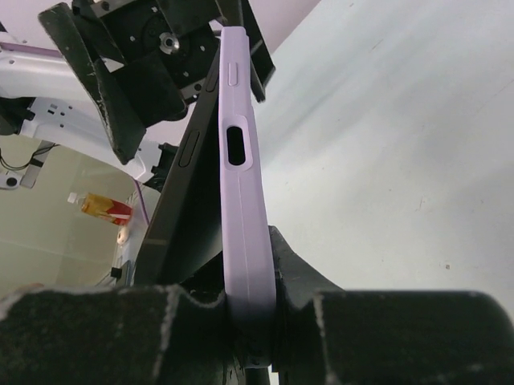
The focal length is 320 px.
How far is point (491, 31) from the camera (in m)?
0.338
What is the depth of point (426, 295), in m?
0.034
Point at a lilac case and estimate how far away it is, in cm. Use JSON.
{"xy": [249, 268], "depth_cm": 7.8}
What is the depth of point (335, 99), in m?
0.490
